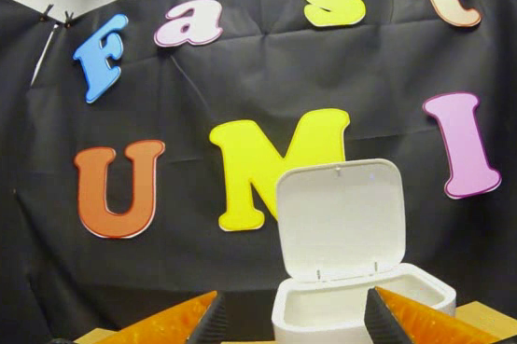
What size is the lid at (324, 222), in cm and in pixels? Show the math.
True size ≈ 18.2 cm
Edges: (279, 228), (403, 212)
Size in the image = sqrt((403 - 279)^2 + (228 - 212)^2) = 125 px
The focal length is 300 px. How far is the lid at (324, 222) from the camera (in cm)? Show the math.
Distance = focal length * true size / size in the image = 300 * 18.2 / 125 = 43.7 cm
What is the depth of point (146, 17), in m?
0.752
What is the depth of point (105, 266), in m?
0.625
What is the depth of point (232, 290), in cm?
60.3
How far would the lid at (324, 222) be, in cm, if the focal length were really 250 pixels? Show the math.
Distance = focal length * true size / size in the image = 250 * 18.2 / 125 = 36.4 cm
